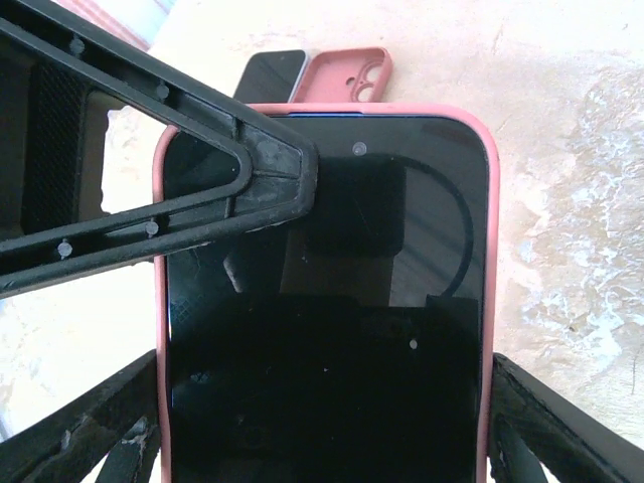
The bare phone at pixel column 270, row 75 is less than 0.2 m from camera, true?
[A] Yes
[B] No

B

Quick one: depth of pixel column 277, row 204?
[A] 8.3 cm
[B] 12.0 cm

A

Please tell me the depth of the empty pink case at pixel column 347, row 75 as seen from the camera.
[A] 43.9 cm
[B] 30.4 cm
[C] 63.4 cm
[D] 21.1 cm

B

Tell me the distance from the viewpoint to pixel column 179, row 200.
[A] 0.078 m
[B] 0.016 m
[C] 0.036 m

A

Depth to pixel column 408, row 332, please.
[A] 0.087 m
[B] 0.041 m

A

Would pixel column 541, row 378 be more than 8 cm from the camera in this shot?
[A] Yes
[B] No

A

